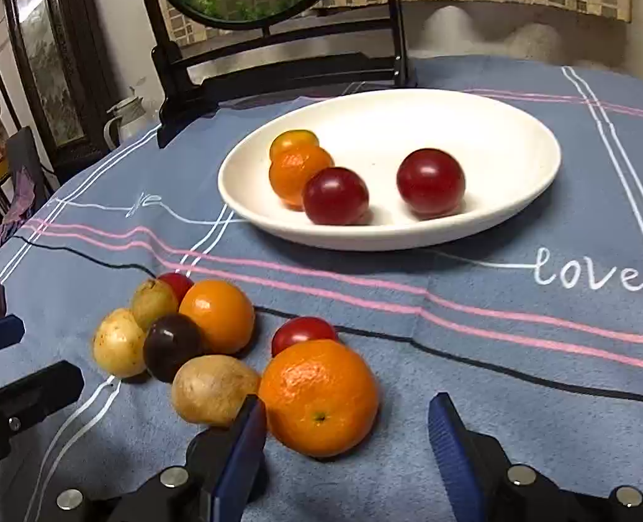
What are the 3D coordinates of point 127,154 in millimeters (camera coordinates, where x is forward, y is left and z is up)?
(501, 288, 164)

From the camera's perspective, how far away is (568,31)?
2.353ft

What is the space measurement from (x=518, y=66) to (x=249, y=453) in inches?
22.63

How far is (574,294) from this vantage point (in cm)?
16.1

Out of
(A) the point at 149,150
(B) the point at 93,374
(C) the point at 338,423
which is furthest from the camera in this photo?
(A) the point at 149,150

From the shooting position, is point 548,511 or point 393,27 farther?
point 393,27

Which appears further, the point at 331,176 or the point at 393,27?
the point at 393,27

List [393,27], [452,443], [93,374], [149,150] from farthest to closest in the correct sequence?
[149,150], [393,27], [93,374], [452,443]

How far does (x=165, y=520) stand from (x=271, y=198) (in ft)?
0.813

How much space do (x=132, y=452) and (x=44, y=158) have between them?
7.034ft

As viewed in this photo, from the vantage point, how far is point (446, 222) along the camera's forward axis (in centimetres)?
17.4

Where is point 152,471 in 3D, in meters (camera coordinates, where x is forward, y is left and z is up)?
(0.145, 0.081, -0.094)

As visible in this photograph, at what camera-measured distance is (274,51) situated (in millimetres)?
1111

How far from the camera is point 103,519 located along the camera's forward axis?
0.200 ft

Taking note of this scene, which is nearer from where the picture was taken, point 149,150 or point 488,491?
point 488,491

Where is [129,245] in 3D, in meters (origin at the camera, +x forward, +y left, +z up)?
(0.286, 0.158, 0.017)

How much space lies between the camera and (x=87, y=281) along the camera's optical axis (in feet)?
0.913

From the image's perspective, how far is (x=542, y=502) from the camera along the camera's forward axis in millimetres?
57

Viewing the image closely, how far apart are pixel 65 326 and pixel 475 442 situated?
0.284 meters

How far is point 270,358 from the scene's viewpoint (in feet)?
0.597

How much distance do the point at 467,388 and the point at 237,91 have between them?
1.658 feet

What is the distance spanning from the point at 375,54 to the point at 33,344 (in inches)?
43.21

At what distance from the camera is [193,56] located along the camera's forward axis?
0.481 metres
